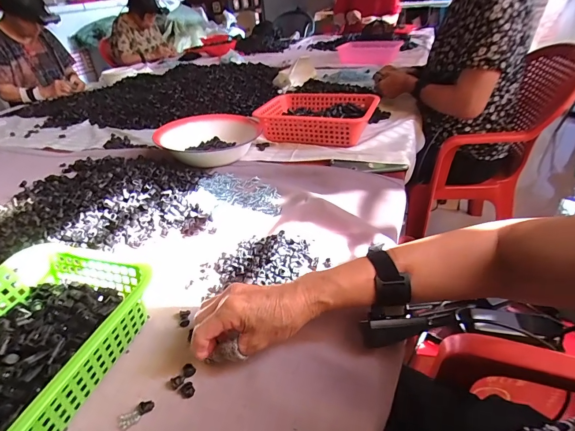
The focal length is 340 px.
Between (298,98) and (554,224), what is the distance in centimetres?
88.6

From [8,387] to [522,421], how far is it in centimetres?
58.9

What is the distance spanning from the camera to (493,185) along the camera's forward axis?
1.151m

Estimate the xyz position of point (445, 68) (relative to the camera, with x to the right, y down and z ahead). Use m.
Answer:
(0.510, -0.477, 1.092)

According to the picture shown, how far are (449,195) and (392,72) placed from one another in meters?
0.484

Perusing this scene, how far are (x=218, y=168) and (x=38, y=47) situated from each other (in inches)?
81.36

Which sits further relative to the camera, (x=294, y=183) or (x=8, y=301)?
(x=294, y=183)

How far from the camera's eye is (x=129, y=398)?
356mm

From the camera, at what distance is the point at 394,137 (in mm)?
934

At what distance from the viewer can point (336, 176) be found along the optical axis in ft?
2.350

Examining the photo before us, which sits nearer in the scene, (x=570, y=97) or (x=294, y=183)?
(x=294, y=183)

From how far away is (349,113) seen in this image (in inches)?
40.73

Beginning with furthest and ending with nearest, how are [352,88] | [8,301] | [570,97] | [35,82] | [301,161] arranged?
[35,82], [352,88], [570,97], [301,161], [8,301]

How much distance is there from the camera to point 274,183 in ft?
2.386

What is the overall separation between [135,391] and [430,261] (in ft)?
1.128

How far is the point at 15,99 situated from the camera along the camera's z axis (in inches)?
78.83

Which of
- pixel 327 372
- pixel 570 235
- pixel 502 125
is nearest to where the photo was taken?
pixel 570 235

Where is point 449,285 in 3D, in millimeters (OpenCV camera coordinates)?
(168, 73, 352)

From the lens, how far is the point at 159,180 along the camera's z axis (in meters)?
0.705

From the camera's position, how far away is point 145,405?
13.64 inches

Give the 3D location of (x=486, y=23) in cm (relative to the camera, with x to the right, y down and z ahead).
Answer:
(53.7, -51.9, 91.1)

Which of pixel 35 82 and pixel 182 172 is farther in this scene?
pixel 35 82

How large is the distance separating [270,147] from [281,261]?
1.606ft
